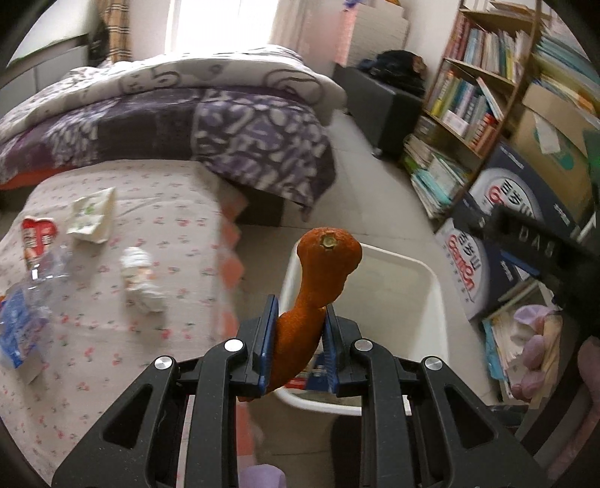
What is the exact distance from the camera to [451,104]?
27.92 inches

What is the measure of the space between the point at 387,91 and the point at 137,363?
128.6 cm

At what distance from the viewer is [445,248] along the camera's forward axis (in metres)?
0.743

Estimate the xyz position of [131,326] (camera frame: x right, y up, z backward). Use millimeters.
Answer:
(-180, -86, -188)

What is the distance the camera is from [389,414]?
0.045m

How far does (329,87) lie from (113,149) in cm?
54.8

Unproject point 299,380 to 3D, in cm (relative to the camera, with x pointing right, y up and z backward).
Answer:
(-0.2, -25.9, -39.1)

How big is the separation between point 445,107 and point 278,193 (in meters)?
0.899

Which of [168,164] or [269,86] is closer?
[168,164]

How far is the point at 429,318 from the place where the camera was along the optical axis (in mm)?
295

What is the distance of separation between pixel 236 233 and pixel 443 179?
0.799 metres

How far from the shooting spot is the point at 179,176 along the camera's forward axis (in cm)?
34.8

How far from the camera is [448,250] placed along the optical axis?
0.725m

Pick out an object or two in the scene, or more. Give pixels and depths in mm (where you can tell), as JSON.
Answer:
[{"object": "crumpled tissue", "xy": [141, 278], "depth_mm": 197}, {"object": "clear plastic bag", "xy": [26, 319]}, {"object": "white bin", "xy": [435, 300], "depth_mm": 294}, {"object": "pale wrapper", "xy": [92, 220]}, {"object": "bed", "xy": [113, 300], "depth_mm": 198}, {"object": "red packet", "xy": [38, 237]}]

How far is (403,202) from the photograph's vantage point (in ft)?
3.018

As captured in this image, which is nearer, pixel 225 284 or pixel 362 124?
pixel 225 284

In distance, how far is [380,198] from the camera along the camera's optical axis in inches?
35.34

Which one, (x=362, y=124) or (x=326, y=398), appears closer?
(x=326, y=398)
